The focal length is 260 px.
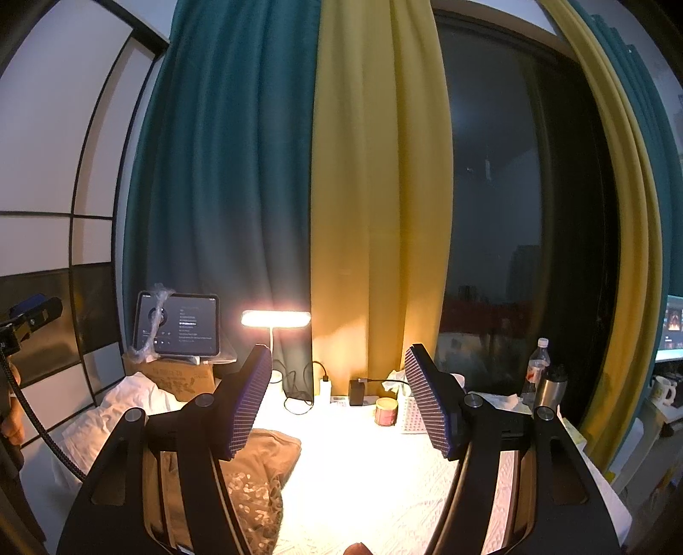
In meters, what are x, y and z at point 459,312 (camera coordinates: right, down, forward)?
(0.364, 0.102, 0.725)

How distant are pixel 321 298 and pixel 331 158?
33.3 centimetres

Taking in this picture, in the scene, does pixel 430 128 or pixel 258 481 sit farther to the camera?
pixel 430 128

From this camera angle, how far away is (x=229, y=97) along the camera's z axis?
52.9 centimetres

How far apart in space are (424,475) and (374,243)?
0.521m

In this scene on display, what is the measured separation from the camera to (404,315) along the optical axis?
2.087ft

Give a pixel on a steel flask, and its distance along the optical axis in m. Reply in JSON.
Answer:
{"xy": [550, 391], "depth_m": 0.458}

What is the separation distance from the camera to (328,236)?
0.597 m

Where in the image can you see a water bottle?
[535,369]

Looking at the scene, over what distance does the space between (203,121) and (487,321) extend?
3.371ft

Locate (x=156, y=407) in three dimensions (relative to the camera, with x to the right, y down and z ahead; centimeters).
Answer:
(-42.9, 30.6, 45.5)

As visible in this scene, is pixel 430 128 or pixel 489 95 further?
pixel 489 95

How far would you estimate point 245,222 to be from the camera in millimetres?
581

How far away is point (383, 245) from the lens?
0.595 m

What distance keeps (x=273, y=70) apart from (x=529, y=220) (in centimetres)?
87.7

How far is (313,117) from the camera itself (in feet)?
1.801

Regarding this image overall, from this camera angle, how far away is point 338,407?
0.643 metres

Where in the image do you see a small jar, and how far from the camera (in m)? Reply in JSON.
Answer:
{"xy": [386, 411], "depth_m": 0.592}

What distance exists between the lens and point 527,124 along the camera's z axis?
0.630 metres

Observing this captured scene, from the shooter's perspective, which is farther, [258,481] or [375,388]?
[375,388]
